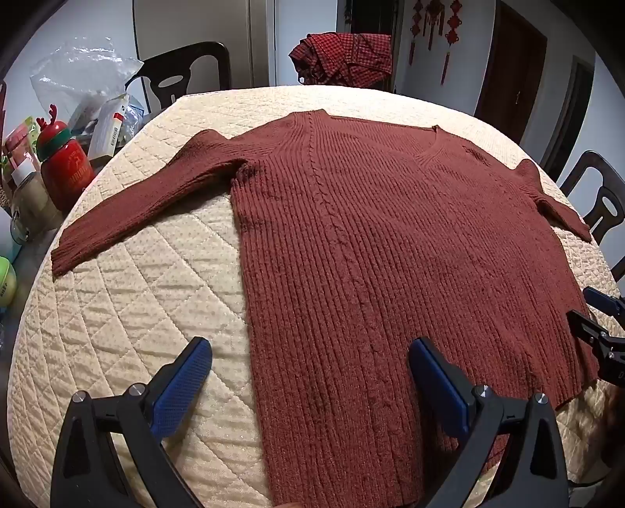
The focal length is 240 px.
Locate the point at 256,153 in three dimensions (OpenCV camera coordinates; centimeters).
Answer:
(-4.7, -10.3, 19.9)

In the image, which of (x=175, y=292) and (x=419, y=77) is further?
(x=419, y=77)

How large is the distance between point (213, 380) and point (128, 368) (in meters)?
0.06

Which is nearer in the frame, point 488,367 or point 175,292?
point 488,367

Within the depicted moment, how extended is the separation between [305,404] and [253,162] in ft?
0.59

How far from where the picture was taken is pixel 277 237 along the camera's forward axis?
0.15 metres

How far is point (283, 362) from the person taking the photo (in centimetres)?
10.5

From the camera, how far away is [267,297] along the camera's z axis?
12.4 centimetres

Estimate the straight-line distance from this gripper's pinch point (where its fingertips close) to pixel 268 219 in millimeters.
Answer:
76

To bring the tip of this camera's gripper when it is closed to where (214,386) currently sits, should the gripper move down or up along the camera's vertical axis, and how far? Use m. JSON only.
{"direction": "down", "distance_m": 0.022}

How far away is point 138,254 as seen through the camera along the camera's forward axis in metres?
0.15

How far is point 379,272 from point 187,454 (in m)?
0.14

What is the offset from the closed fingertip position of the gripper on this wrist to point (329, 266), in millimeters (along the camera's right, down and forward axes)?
(12, -35, 1)

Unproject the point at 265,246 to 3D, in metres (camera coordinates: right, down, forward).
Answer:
(-0.026, -0.012, 0.143)

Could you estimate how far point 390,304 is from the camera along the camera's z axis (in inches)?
4.71

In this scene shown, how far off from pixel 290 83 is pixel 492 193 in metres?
1.57

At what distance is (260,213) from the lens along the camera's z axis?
160 millimetres

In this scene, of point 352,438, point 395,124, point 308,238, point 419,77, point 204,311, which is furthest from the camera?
point 419,77

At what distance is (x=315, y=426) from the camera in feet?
0.28

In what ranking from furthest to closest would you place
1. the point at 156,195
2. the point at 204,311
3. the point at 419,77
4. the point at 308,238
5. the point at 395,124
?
1. the point at 419,77
2. the point at 395,124
3. the point at 156,195
4. the point at 308,238
5. the point at 204,311

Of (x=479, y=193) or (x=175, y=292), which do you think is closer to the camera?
(x=175, y=292)

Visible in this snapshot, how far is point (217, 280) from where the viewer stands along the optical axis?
13.5 cm

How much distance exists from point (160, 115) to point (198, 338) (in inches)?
21.15

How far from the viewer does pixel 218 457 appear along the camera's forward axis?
0.08 m

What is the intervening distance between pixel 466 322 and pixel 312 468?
10.9cm

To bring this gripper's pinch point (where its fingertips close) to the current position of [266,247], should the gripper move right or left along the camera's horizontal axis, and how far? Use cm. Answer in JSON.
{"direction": "left", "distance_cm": 2.4}

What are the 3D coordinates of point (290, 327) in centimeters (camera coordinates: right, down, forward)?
(-0.9, 2.9, 11.4)
